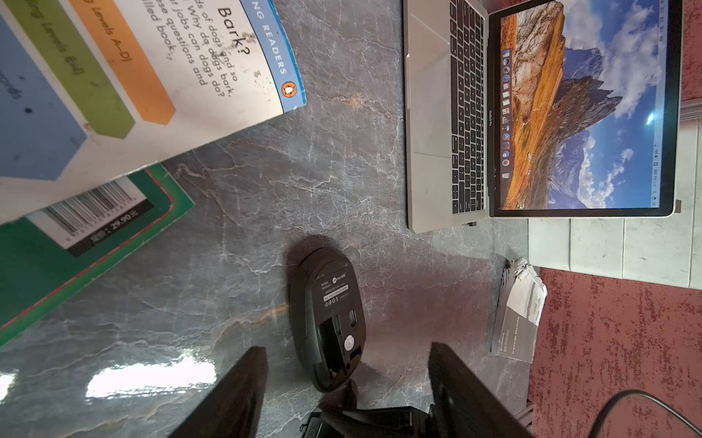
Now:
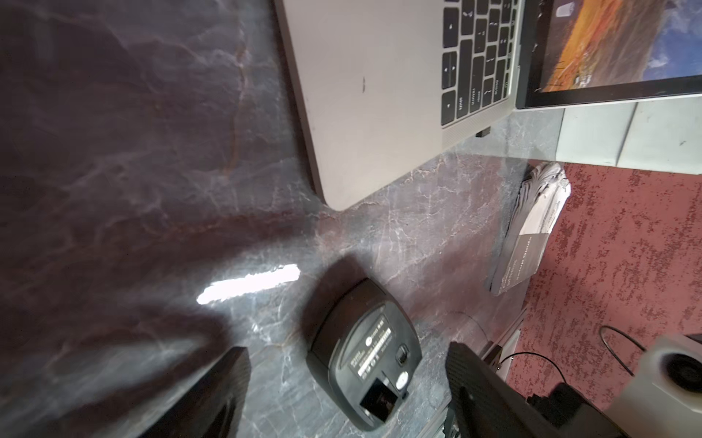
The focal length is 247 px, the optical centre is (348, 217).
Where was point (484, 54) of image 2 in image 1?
[469, 188]
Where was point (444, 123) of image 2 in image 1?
[453, 212]
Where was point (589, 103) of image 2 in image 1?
[526, 217]
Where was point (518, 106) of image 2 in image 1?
[490, 215]
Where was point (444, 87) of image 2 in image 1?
[453, 197]
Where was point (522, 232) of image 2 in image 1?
[509, 305]
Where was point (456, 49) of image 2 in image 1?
[457, 184]
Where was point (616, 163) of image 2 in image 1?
[570, 268]
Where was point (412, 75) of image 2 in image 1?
[441, 191]
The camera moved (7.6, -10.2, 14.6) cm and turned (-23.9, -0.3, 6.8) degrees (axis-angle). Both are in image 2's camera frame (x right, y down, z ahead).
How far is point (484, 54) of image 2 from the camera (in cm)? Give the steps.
In image 1: (469, 188)
Lens distortion: small, but non-square pixels can throw off triangulation
Estimated depth ≈ 16.5 cm
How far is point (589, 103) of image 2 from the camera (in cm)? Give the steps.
In image 1: (526, 217)
Lens distortion: small
With the camera's turn undone = (526, 217) rotated by (23.9, 0.3, -6.8) degrees = (541, 82)
Disparity in x = 541 - 589 = -48 px
Pixels from centre = 541 - 348 = 193 px
Depth = (focal length · move right - pixels from centre · move ahead) / disparity = (247 · 7.6 - 193 · 14.6) / (-48) = (1877.2 - 2817.8) / (-48) = -940.6 / (-48) = 19.6 cm
